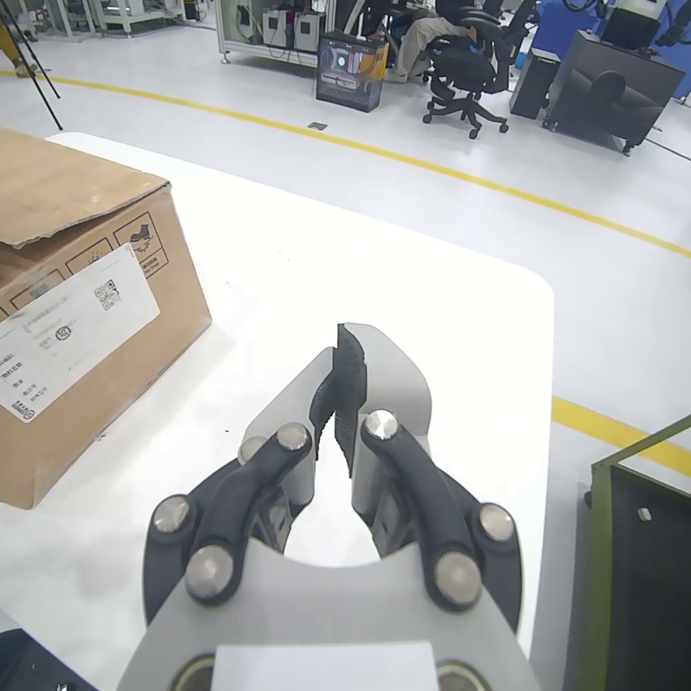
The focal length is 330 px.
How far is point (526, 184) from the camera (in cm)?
205.4
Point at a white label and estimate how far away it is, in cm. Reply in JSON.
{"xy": [34, 355], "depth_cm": 21.1}
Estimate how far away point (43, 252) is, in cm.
19.7
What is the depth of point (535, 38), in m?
2.821
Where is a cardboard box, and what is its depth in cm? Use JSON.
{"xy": [46, 325], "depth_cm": 21.1}
